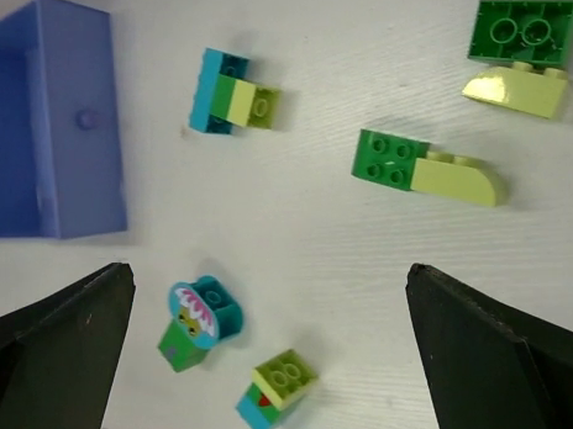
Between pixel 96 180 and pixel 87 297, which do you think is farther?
pixel 96 180

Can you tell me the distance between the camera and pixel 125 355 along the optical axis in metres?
0.508

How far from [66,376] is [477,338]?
86 millimetres

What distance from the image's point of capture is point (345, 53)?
33.5 centimetres

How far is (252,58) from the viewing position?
0.381 metres

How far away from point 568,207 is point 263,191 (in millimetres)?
208

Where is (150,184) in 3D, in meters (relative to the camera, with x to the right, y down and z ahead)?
(-0.132, -0.029, 0.463)

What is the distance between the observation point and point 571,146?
0.264m

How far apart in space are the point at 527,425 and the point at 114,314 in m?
0.101

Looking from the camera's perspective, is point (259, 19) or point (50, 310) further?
point (259, 19)

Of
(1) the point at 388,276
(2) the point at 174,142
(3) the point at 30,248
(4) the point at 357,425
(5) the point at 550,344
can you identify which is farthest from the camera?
(3) the point at 30,248

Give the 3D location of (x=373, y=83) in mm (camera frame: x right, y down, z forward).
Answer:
(58, -88, 325)

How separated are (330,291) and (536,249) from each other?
0.140 meters

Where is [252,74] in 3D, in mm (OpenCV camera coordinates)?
(-27, -111, 382)

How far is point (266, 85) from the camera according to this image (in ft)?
1.228

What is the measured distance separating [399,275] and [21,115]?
1.574ft

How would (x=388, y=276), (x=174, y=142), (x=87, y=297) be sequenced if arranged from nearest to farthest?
(x=87, y=297)
(x=388, y=276)
(x=174, y=142)

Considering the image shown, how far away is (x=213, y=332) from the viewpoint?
1.268 feet

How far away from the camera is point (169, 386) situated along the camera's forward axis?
18.52 inches

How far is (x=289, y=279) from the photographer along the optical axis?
37.8 centimetres

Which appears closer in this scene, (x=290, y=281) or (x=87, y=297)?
(x=87, y=297)

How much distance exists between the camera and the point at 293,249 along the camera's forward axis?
37.4cm

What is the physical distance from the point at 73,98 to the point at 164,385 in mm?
289
